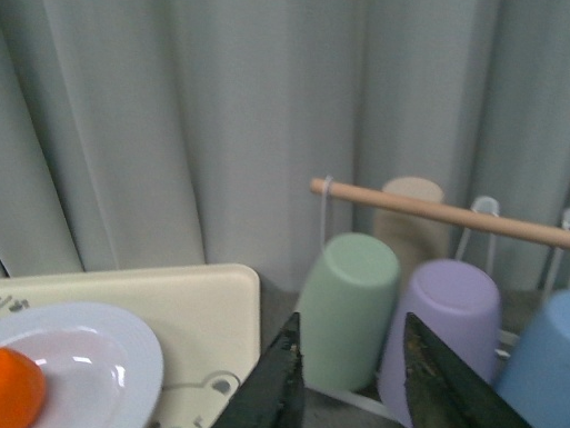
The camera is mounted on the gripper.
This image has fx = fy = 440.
<question>Is distance camera to the point at [445, 59] smaller than 30 centimetres?</question>
<answer>no</answer>
<question>The point at [283, 113] — depth? Spell it out.</question>
<answer>forty-one centimetres</answer>
<question>Need depth of the point at [516, 146] from the camera. Spell it out.</question>
<answer>forty-six centimetres</answer>
<question>Q: distance between the point at [516, 146] and the point at [273, 76]? Spell it out.</question>
<answer>twenty-seven centimetres</answer>
